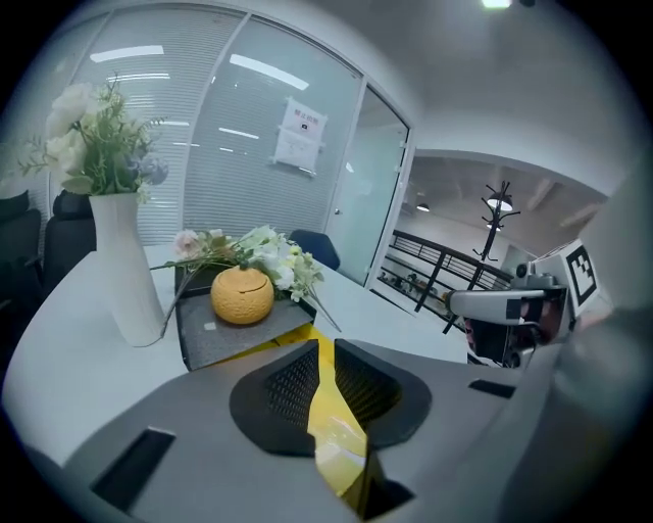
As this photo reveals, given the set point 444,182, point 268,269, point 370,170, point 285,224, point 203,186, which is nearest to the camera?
point 268,269

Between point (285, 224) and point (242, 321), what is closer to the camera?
point (242, 321)

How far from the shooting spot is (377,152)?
1.722m

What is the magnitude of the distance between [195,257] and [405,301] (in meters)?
2.280

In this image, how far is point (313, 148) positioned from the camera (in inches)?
39.55

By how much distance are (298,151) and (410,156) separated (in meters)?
1.531

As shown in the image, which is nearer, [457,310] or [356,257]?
[457,310]

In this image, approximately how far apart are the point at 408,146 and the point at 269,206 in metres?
1.864

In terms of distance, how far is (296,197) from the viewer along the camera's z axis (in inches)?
44.10

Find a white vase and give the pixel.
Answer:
(122,266)

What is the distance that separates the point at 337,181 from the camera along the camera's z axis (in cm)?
124.8

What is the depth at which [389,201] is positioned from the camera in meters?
1.801

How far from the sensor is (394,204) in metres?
1.778

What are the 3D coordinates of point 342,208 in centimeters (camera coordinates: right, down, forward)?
(23.6, -79.8, 215.3)

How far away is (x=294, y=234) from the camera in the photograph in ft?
3.432

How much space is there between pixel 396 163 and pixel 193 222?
2177mm

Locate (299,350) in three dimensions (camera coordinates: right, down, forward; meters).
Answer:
(-0.016, 0.054, 0.087)

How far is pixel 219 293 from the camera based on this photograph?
0.183 meters
